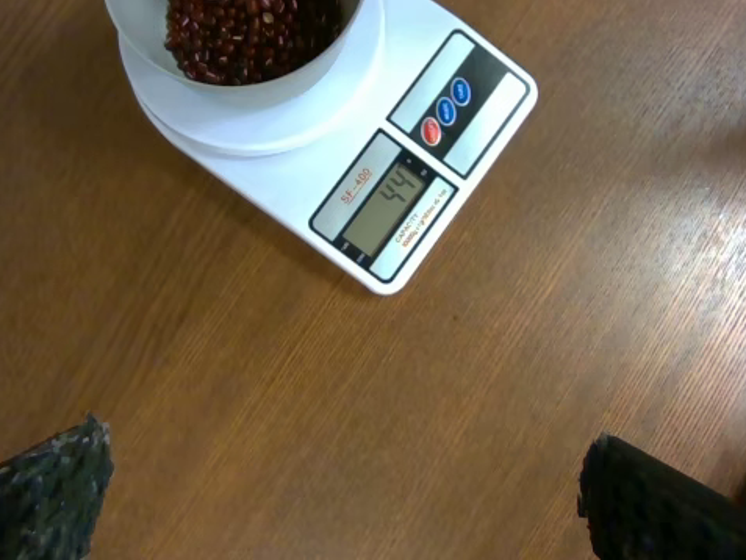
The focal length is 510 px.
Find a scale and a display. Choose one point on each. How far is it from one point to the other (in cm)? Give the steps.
Scale: pixel (362, 158), depth ≈ 28.0 cm
Display: pixel (401, 190), depth ≈ 28.1 cm
Gap in the image plane ≈ 2.7 cm
Depth gap = 28.1 - 28.0 = 0.1 cm
Total distance = √(gap in the image plane² + depth gap²) = √(2.7² + 0.1²) = 2.7 cm
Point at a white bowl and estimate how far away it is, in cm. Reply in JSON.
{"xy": [146, 19], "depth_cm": 25.2}
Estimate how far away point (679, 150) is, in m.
0.302
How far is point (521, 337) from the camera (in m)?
0.291
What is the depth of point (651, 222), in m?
0.298
